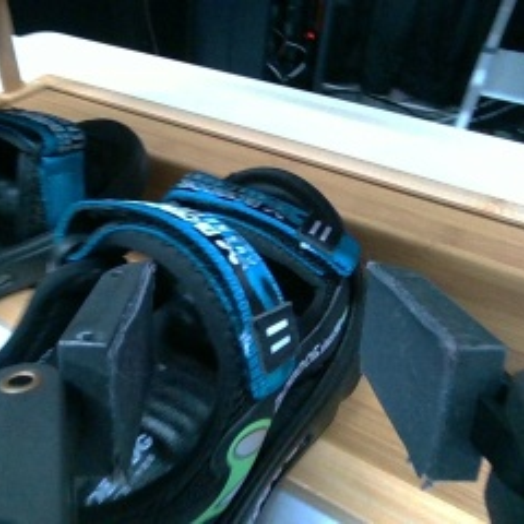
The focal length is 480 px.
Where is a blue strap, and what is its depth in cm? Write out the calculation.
Pixel: (319, 243)
Edge pixels: (182, 179), (356, 261)
Apparent span = sqrt((356 - 182)^2 + (261 - 179)^2) = 192 px
Actual span ≈ 6.4 cm
Distance from the camera = focal length * actual span / apparent span = 480 * 6.4 / 192 = 16.0 cm
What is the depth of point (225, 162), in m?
0.322
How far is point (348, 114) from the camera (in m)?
0.413
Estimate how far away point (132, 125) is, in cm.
36.3
